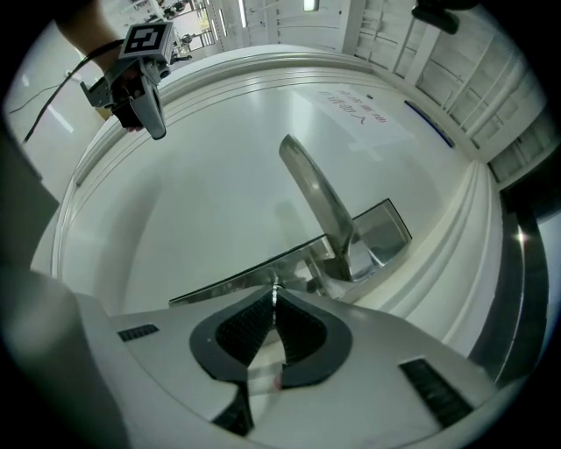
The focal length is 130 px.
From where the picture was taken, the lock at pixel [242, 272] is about 14 centimeters away.
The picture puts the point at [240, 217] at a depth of 16 centimeters.
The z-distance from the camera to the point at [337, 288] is 13 centimeters.
